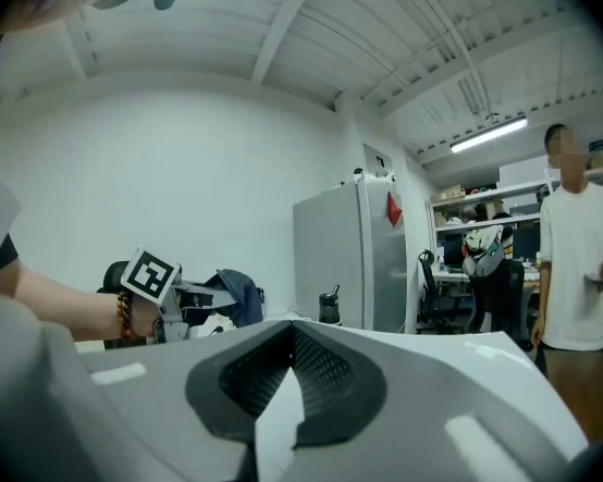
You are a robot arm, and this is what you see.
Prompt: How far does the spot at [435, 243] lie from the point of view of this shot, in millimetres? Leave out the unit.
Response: 2325

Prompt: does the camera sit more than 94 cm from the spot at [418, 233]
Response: yes

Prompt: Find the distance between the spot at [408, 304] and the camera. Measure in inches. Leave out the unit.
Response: 61.3

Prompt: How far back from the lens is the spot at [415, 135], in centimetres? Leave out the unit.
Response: 208.6

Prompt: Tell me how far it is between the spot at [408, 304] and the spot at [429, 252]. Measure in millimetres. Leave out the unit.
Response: 632

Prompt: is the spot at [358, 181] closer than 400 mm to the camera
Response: no

